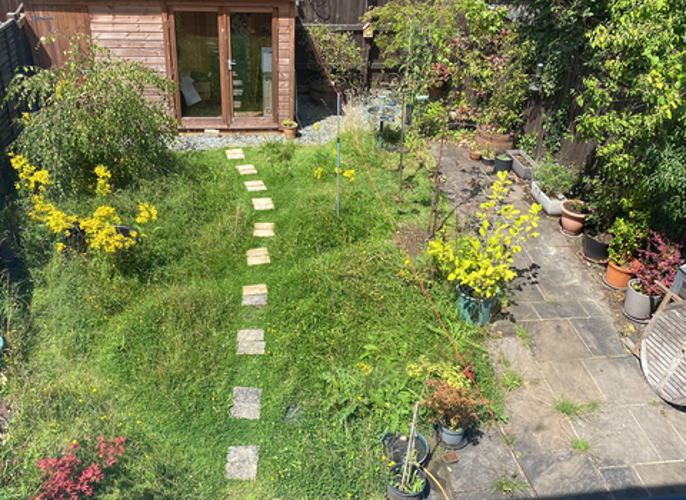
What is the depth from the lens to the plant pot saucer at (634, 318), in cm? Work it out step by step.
Opposite edges: (622, 314), (650, 319)
Actual size parallel to the image plane ≈ 33.8 cm
Size in the image = √((650 − 622)² + (319 − 314)²) = 28 px
Focal length ≈ 570 px
Depth = focal length × actual size / size in the image = 570 × 33.8 / 28 = 688.1 cm
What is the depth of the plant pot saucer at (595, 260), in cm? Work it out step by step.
Opposite edges: (580, 254), (607, 262)
Actual size parallel to the image plane ≈ 39.6 cm
Size in the image = √((607 − 580)² + (262 − 254)²) = 28 px
Depth = focal length × actual size / size in the image = 570 × 39.6 / 28 = 806.1 cm
